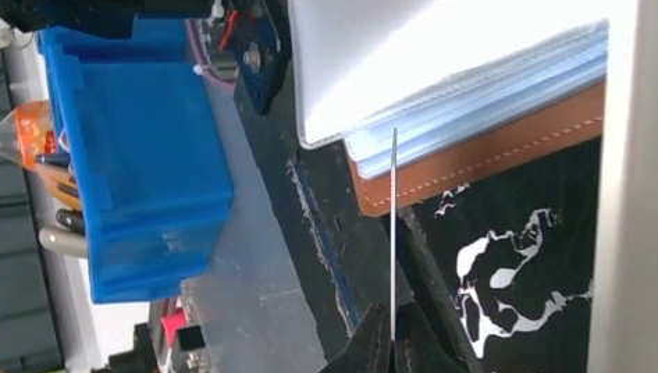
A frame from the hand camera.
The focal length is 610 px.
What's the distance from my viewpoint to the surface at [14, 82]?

263.5 centimeters

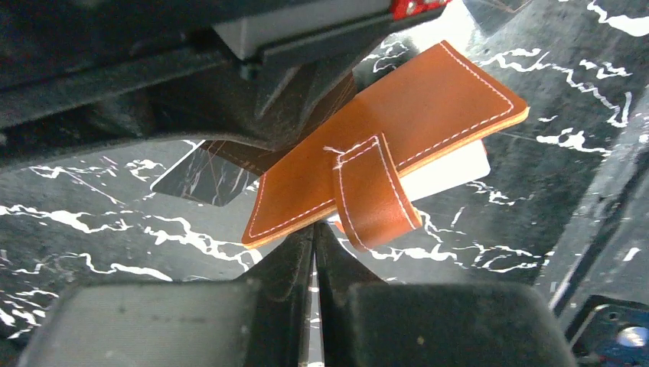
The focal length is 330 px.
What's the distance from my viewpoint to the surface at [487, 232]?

22.4 centimeters

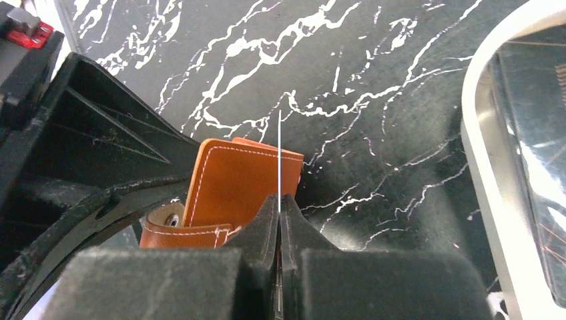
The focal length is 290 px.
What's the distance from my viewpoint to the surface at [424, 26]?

17.3 centimeters

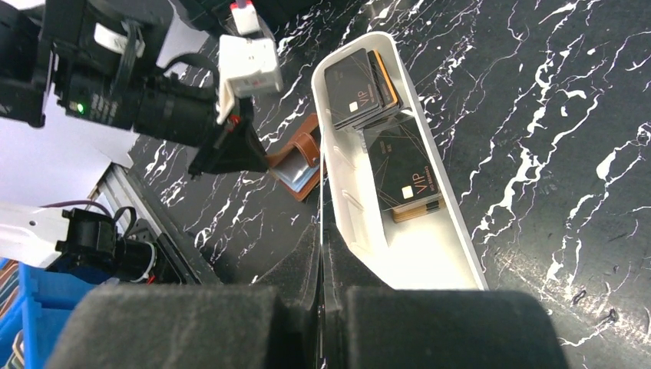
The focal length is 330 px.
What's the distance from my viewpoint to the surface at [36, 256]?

40.3 centimeters

